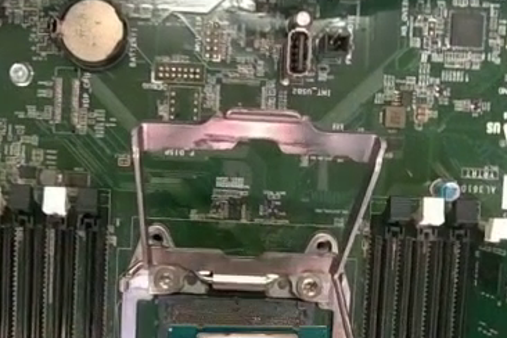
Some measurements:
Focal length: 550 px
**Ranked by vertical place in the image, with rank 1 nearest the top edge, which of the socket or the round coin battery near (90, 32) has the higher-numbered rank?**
the socket

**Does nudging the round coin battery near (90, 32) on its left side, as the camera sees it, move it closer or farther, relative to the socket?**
closer

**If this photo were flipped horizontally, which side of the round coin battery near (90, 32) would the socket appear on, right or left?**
left

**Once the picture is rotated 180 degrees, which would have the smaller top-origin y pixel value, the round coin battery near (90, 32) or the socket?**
the socket

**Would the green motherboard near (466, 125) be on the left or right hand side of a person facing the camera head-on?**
left

